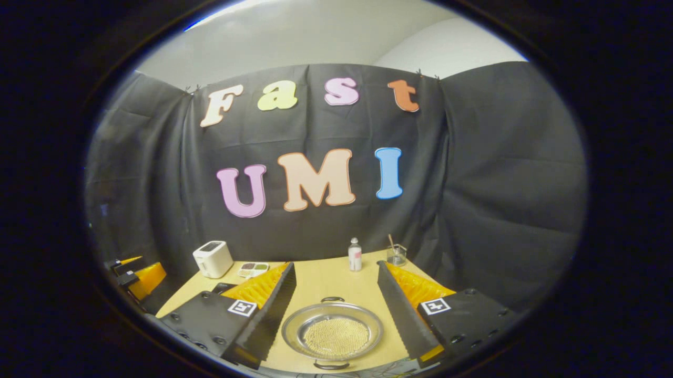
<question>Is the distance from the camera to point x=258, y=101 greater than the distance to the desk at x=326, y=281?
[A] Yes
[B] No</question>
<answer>[A]</answer>
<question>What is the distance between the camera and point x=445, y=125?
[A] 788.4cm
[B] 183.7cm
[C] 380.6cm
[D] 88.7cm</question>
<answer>[D]</answer>
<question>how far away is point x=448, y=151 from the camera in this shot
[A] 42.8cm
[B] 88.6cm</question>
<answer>[B]</answer>
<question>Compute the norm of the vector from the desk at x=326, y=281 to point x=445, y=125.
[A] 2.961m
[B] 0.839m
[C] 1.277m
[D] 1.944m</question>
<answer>[C]</answer>
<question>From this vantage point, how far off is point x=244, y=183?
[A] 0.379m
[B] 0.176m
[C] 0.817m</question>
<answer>[C]</answer>
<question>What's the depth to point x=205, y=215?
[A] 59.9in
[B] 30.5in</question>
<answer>[B]</answer>
